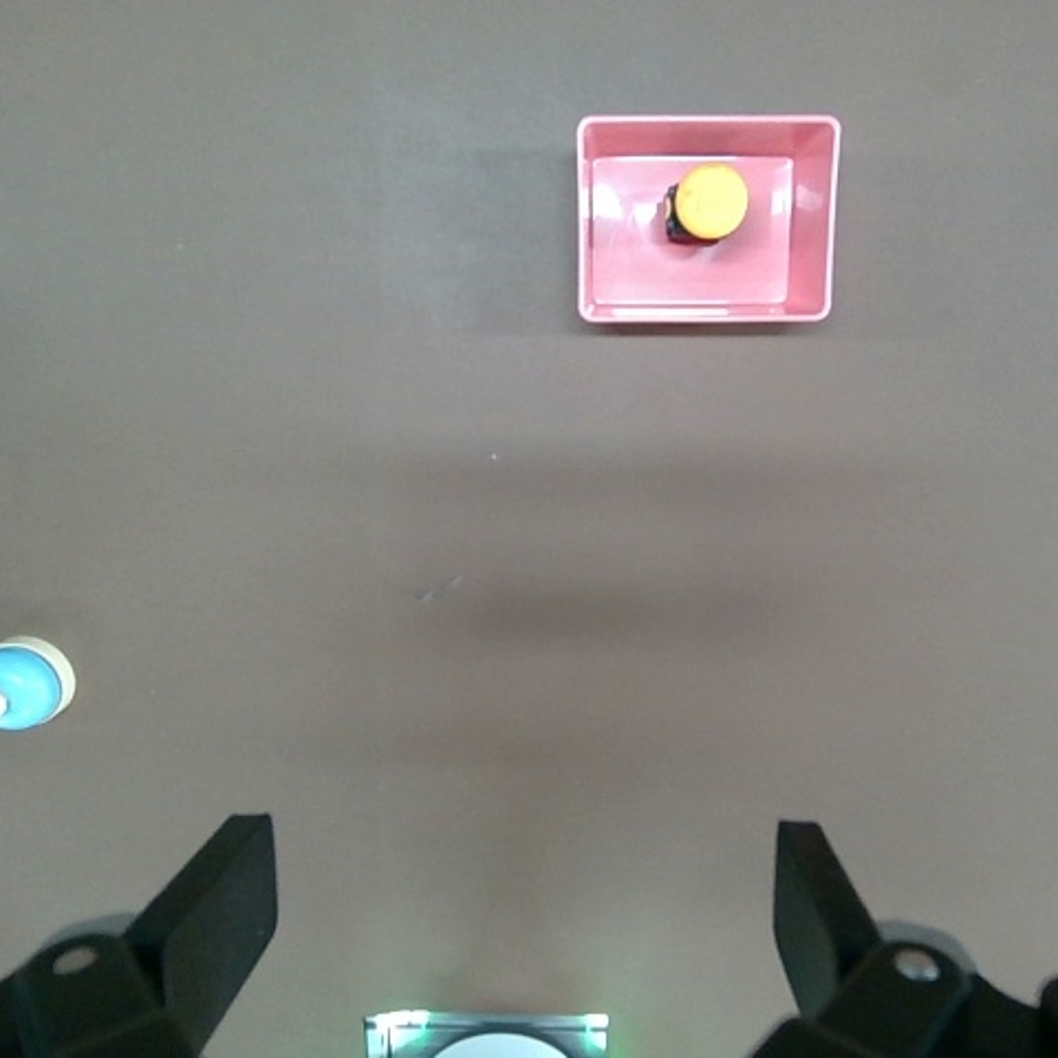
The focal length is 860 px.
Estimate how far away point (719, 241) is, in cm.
54.2
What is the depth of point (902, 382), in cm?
56.9
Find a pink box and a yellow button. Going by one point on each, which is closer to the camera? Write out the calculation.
Pink box: at (768, 274), depth ~ 54.8 cm
Yellow button: at (713, 197), depth ~ 45.8 cm
Comparison: 45.8 < 54.8
Answer: yellow button
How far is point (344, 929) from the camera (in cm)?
66.4
